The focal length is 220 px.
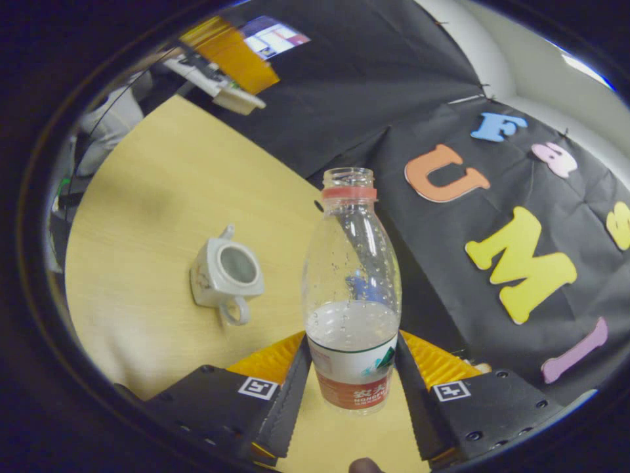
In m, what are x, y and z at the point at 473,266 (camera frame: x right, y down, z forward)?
(0.458, 0.100, 0.485)

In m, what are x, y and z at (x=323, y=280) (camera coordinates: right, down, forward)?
(0.004, 0.024, 0.100)

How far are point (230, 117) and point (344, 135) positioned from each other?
65.2 cm

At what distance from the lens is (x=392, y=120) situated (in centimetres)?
89.3

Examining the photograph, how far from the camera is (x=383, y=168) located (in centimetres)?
83.9

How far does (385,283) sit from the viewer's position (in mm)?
97

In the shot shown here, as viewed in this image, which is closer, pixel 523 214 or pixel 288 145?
pixel 523 214

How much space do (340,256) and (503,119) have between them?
4.404ft

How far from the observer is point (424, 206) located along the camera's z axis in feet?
2.178

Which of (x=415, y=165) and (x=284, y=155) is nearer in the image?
(x=415, y=165)

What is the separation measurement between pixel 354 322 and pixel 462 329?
21.99 inches

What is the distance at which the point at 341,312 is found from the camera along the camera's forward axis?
0.313 ft

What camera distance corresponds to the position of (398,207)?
2.359 feet

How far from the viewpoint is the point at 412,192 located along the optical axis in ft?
2.354

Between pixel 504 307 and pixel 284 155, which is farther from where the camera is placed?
pixel 284 155

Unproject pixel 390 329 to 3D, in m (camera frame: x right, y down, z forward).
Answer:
(0.038, 0.056, 0.096)

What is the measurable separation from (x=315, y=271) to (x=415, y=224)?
25.57 inches

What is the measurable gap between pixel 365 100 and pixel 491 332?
117.4 centimetres

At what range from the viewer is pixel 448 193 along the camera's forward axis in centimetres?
63.6

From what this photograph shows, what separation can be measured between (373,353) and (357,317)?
27 millimetres

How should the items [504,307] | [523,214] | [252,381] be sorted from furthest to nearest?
1. [523,214]
2. [504,307]
3. [252,381]

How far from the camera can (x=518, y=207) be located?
45.8cm

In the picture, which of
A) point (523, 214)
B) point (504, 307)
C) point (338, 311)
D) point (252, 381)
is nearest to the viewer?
point (252, 381)
